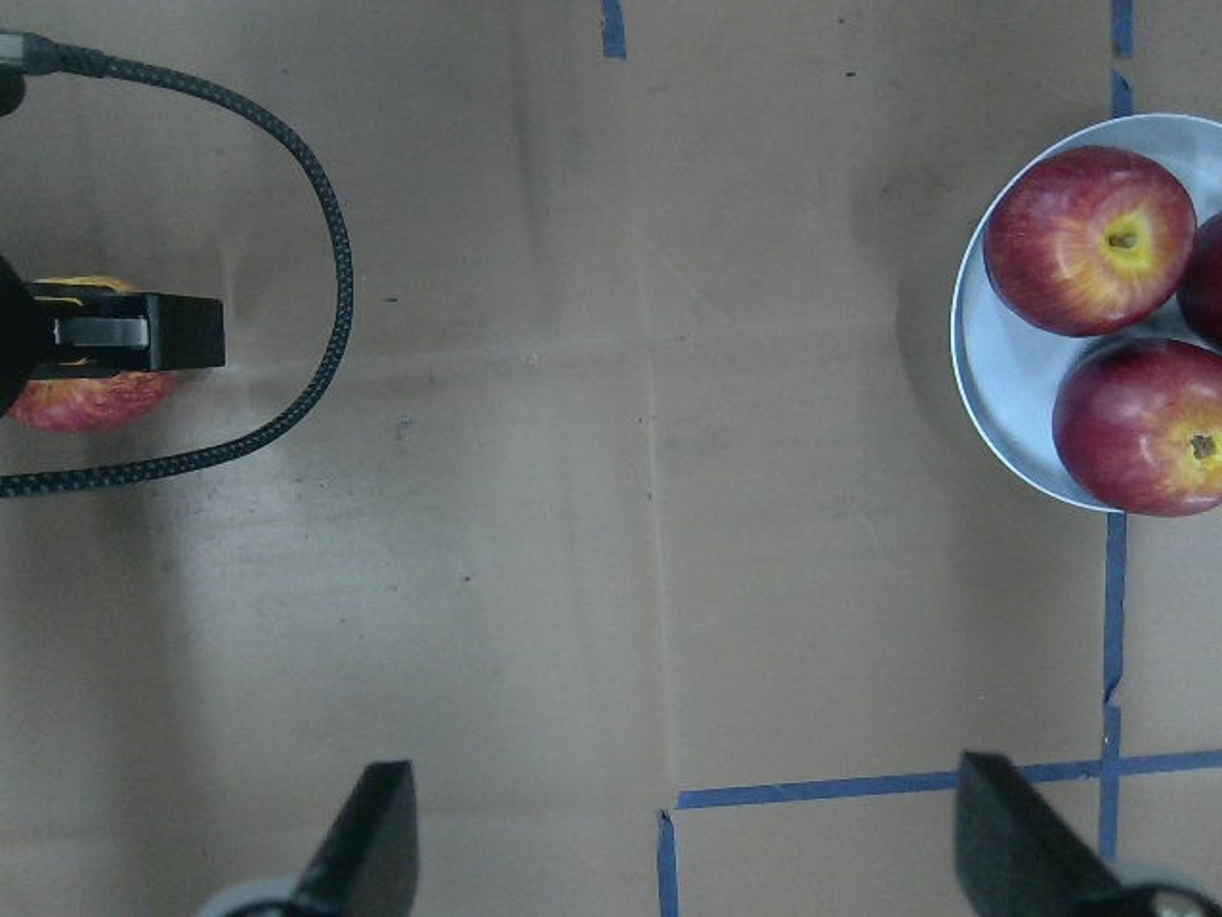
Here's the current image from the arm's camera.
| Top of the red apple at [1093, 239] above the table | 7.3 centimeters. |
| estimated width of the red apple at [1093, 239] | 7.7 centimeters. |
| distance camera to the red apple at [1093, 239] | 35.6 centimeters. |
